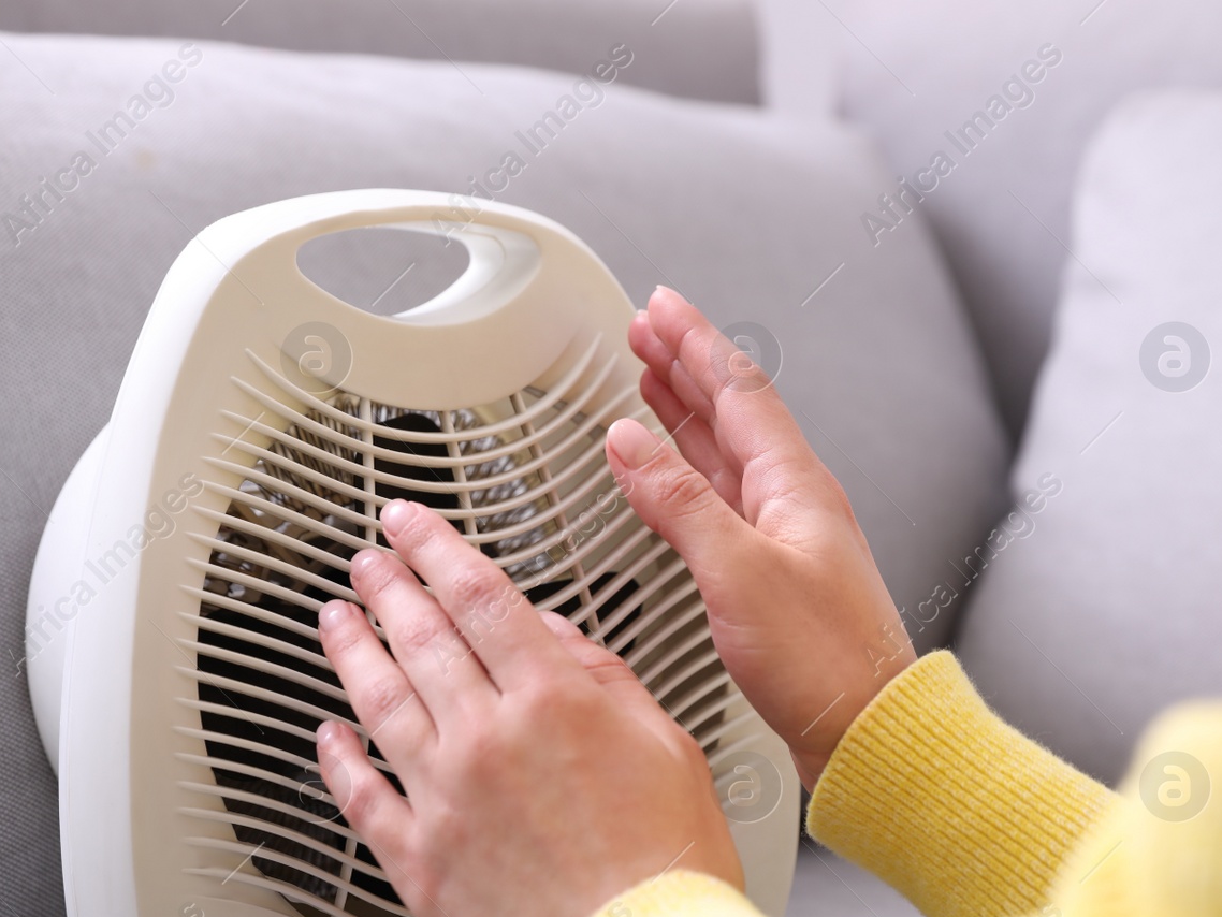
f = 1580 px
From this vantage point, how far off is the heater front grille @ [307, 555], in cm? Around 44.1 cm.
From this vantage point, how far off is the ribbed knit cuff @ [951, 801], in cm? Around 47.7 cm.
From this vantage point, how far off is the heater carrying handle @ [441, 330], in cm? Around 46.7 cm.
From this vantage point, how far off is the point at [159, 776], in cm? Around 43.2 cm.
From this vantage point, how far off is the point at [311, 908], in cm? Around 46.7 cm.
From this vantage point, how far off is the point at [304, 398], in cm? Around 44.2 cm.
